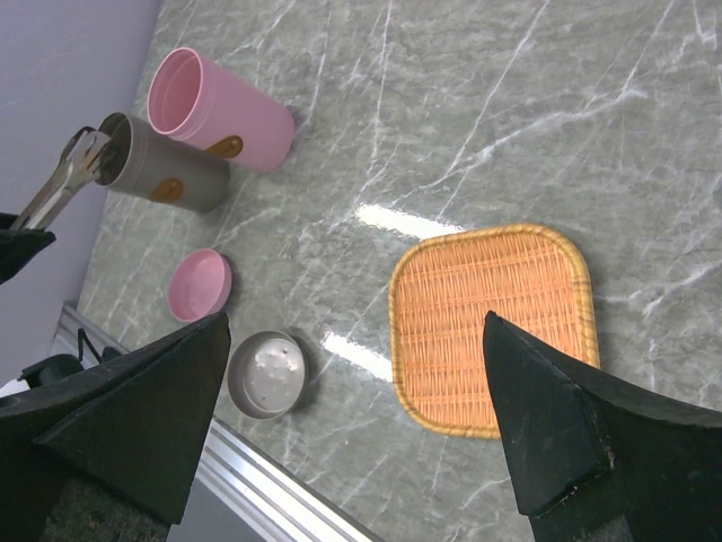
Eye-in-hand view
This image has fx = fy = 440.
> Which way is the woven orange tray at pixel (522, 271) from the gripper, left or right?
right
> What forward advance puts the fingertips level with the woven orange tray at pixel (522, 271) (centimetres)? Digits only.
18.9
